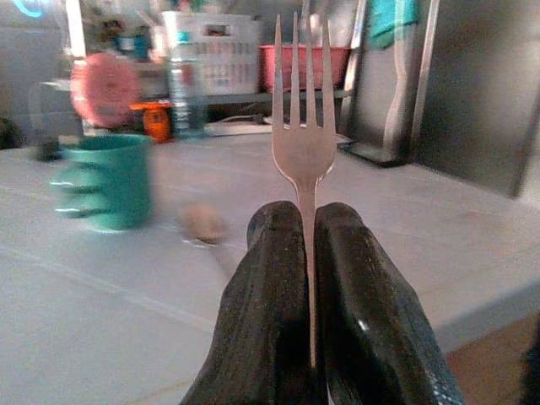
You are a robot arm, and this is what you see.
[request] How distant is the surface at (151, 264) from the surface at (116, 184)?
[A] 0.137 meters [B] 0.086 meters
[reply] B
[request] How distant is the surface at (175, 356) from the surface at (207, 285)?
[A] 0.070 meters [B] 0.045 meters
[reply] A
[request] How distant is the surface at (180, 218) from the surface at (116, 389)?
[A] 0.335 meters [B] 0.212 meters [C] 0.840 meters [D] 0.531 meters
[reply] B
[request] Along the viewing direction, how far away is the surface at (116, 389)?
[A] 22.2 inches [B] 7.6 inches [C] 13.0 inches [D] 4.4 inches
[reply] B
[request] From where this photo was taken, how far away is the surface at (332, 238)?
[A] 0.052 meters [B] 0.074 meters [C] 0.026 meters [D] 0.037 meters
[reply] B
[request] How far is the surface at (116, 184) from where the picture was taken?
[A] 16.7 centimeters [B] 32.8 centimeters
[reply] B
